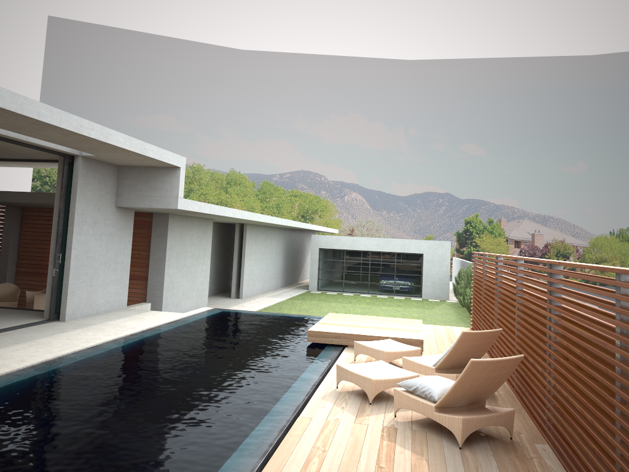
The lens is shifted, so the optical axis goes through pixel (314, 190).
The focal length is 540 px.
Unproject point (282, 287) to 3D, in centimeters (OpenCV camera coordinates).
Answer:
(-164, 496, 2765)

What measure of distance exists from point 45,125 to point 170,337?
13.7 feet

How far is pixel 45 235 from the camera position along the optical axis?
1582cm

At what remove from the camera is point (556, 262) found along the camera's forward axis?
508 cm

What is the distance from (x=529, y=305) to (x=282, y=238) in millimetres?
21731

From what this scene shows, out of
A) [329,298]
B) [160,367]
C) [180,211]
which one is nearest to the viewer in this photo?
[160,367]

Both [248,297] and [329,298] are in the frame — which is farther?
[329,298]

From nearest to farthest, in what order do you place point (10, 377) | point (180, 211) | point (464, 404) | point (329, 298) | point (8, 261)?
1. point (464, 404)
2. point (10, 377)
3. point (180, 211)
4. point (8, 261)
5. point (329, 298)

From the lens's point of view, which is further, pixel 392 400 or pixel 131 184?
pixel 131 184

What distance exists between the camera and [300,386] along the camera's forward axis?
6.80m

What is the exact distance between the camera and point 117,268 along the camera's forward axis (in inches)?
485

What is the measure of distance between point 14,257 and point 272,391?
40.8 feet

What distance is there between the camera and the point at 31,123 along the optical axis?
25.4ft

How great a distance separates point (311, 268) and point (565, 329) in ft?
73.7

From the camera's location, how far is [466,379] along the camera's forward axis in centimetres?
503

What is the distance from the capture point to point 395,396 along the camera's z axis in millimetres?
5760

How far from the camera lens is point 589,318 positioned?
4.37 meters

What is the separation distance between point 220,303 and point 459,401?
15.1 metres

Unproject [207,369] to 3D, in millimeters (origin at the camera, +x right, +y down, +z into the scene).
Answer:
(-1468, 2446, 7437)

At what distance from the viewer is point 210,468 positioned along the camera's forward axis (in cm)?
427

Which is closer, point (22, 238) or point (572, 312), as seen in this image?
point (572, 312)

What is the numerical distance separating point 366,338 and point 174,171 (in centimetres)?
561

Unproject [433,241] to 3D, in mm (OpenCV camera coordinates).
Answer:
(5724, 2475, 26141)
